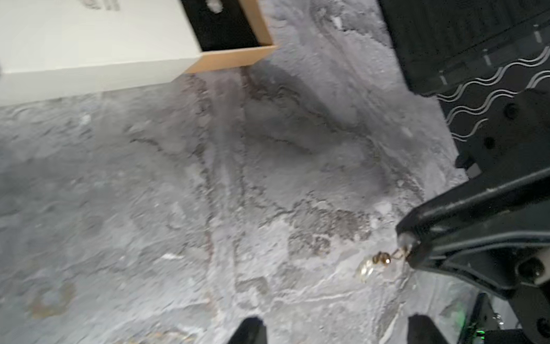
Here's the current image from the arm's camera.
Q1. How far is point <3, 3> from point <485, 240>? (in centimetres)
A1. 20.7 cm

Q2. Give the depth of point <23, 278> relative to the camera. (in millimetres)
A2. 165 mm

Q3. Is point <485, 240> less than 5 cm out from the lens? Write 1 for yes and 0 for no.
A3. 0

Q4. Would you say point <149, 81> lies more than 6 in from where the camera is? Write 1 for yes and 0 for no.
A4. 1

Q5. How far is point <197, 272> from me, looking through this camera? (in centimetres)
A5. 21.4 cm

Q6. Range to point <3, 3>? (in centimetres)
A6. 15.0 cm

